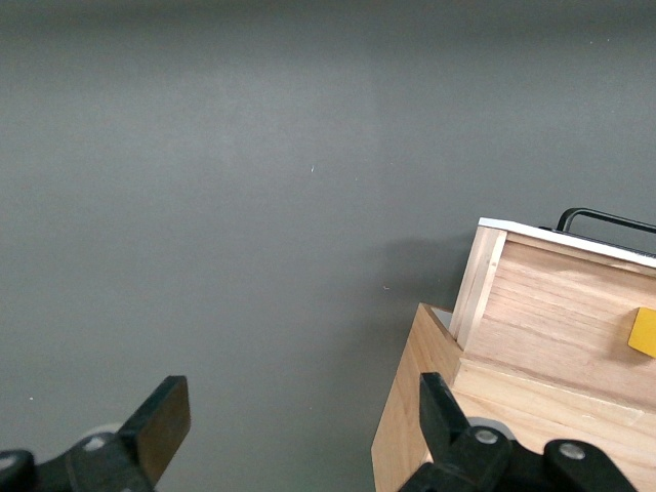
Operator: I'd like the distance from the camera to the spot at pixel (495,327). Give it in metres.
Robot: 0.469m.
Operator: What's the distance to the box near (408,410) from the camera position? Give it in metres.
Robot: 0.501m.
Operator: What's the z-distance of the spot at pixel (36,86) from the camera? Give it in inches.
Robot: 21.9in.
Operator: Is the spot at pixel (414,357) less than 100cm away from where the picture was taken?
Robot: Yes.
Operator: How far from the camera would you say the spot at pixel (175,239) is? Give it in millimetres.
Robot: 588mm.
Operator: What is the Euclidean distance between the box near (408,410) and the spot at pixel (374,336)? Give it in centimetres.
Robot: 13.0cm.
